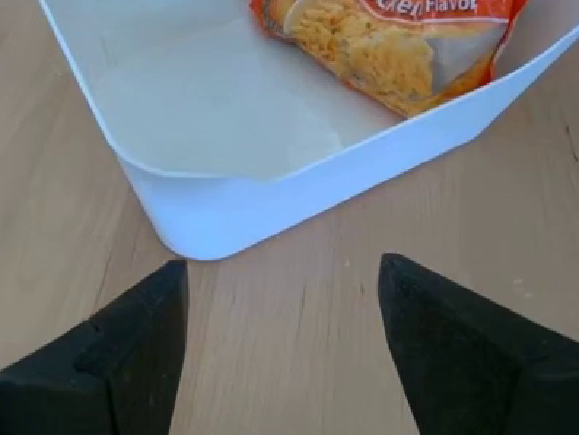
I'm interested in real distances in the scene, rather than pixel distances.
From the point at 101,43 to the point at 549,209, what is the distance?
0.231 meters

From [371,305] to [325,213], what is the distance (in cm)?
4.4

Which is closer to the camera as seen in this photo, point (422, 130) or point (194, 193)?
point (194, 193)

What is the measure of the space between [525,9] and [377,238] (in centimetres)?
12.4

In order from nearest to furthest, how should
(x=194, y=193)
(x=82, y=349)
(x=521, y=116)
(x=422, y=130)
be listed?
(x=82, y=349), (x=194, y=193), (x=422, y=130), (x=521, y=116)

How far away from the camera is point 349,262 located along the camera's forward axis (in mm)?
208

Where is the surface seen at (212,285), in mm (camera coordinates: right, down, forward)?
(-32, 28, 195)

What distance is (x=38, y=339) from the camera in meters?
0.176

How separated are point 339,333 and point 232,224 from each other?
6.4 centimetres

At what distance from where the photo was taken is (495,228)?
224 mm

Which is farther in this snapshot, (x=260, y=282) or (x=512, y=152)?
(x=512, y=152)

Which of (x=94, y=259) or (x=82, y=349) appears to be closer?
(x=82, y=349)

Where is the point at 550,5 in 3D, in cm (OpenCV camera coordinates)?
(11.1, -9.1, 21.5)

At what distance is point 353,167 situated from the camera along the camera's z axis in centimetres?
18.2

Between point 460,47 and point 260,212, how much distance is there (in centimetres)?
11.9

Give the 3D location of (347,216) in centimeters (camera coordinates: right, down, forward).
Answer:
(2.5, 0.0, 21.8)

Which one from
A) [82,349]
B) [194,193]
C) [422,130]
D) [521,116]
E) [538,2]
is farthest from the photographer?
[521,116]

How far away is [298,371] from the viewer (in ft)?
0.604

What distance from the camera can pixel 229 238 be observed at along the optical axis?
181mm

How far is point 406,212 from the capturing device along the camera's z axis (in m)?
0.222

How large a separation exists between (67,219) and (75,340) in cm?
15.0

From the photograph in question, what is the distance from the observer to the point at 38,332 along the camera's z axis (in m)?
0.177

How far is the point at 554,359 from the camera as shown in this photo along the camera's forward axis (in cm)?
6.6
